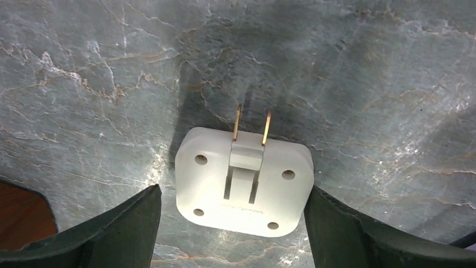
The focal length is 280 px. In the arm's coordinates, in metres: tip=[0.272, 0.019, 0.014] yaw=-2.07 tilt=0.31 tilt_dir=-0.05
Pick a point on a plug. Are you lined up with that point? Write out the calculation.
Plug: at (244, 181)
Going straight down, the gripper lands at: (232, 191)
Offset right in the image ≈ 0.006 m
Offset up in the image ≈ 0.016 m
Image right, in the arm's axes = (cos(yaw), sin(yaw)) = (cos(-2.07), sin(-2.07)) = (-0.479, -0.878)
Image up, in the arm's axes = (-sin(yaw), cos(yaw)) = (0.878, -0.479)
Move = offset right × image right + offset up × image up = 0.006 × (-0.479, -0.878) + 0.016 × (0.878, -0.479) = (0.011, -0.013) m
Goal = tip + move = (0.272, 0.019) + (0.011, -0.013) = (0.283, 0.006) m
Length of the move = √(0.011² + (-0.013)²) = 0.017 m
Lined up (within 0.02 m)? 0.017 < 0.02, so yes
